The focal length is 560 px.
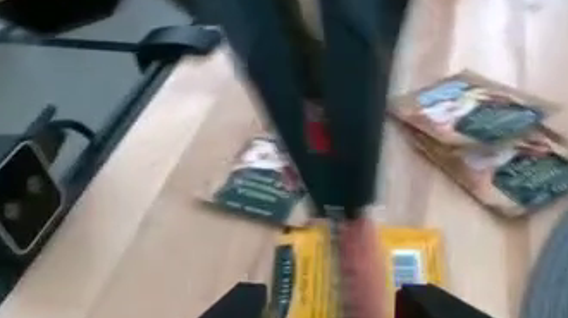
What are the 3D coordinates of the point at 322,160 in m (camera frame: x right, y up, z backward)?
(0.008, 0.000, -0.112)

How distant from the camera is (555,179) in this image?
275mm

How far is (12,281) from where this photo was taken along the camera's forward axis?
0.862ft

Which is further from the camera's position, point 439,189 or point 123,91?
point 123,91

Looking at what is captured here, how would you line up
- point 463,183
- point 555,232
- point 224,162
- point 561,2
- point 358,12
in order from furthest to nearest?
point 561,2
point 224,162
point 463,183
point 555,232
point 358,12

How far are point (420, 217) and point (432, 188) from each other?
21 mm

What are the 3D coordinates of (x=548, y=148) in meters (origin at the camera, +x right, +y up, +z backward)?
(0.137, 0.005, -0.291)

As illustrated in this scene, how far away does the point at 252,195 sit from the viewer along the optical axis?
28.8cm

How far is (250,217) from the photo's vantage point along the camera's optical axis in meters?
0.28

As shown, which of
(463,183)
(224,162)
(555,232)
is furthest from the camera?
(224,162)

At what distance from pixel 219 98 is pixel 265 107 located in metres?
0.25

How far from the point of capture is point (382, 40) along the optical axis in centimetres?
11.1

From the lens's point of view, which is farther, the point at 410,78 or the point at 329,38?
the point at 410,78

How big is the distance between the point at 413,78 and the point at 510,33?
0.08m

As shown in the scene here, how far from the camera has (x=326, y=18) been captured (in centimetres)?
11.1

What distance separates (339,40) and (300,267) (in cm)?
15.9

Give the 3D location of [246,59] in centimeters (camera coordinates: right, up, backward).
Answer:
(-0.8, 2.0, -11.5)

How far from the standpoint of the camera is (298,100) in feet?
0.37

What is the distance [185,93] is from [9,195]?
0.14 m

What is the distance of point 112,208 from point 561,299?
220 millimetres

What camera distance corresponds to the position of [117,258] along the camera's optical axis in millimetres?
269

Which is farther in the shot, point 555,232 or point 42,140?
point 42,140

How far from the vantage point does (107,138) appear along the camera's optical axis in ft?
1.13
